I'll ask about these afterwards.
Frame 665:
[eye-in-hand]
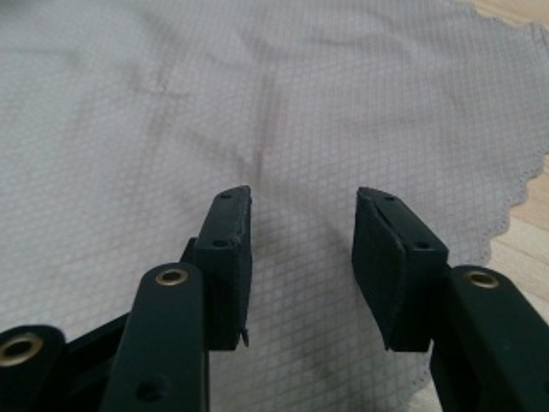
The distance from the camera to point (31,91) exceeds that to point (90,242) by 2.7 centimetres.
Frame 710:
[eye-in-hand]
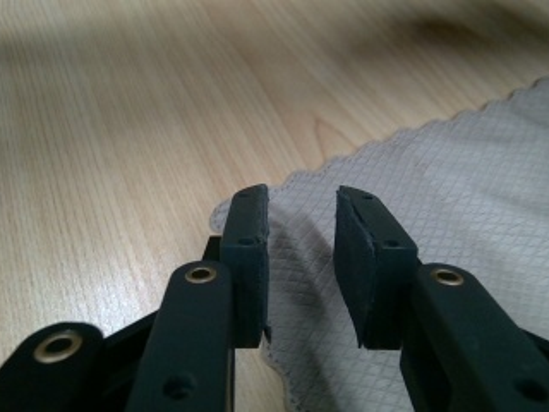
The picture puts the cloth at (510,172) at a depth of 13.2 centimetres.
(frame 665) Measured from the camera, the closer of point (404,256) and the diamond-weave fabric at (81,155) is point (404,256).
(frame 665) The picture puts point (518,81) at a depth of 14.6 centimetres.
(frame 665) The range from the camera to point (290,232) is 11.6 centimetres.
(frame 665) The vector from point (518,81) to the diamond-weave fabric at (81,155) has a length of 16.7 centimetres.
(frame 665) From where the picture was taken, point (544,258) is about 11.2 centimetres away.
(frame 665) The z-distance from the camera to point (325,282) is 10.9 centimetres.
